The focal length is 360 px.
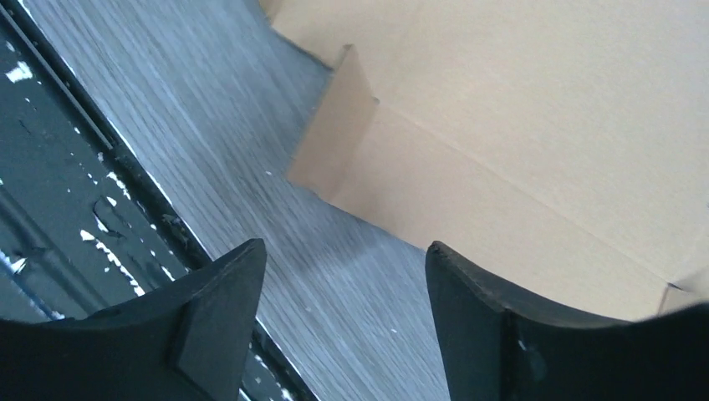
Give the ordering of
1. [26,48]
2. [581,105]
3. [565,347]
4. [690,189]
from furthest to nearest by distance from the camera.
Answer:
1. [690,189]
2. [581,105]
3. [26,48]
4. [565,347]

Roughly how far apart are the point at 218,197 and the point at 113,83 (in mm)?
66

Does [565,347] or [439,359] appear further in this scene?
[439,359]

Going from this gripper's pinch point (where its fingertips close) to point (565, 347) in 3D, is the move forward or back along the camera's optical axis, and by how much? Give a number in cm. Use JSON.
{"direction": "back", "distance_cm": 9.5}

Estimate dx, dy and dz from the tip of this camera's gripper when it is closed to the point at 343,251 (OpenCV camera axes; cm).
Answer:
(-0.1, 0.7, 4.6)

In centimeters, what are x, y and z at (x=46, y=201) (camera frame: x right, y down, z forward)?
(-13.3, -0.1, 15.7)

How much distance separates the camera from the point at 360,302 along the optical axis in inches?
7.97

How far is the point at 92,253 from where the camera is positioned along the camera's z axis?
0.539ft

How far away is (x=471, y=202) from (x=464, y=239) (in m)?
0.02

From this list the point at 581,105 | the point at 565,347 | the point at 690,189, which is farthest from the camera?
the point at 690,189

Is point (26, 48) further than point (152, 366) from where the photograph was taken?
Yes

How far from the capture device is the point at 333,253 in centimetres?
19.4

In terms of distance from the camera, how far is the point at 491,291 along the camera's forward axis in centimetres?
9.0

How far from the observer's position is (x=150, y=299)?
0.282 feet

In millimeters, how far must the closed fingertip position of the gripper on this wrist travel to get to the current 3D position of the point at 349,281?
55

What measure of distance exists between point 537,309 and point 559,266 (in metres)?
0.18

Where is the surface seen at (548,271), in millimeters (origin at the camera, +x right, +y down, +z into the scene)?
(127, 43, 231)

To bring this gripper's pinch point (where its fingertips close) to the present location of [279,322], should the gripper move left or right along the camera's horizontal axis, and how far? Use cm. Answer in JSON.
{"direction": "left", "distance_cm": 3.5}

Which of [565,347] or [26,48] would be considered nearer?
[565,347]

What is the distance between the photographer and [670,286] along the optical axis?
0.855ft

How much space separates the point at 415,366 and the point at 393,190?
0.11 metres

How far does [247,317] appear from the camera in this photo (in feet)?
0.42

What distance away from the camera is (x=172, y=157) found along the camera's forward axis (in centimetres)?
16.8

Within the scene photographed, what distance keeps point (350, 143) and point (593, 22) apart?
164 mm

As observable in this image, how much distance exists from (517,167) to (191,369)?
0.20 metres

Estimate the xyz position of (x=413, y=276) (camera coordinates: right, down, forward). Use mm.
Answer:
(36, 41, 208)

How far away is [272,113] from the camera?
6.91 inches
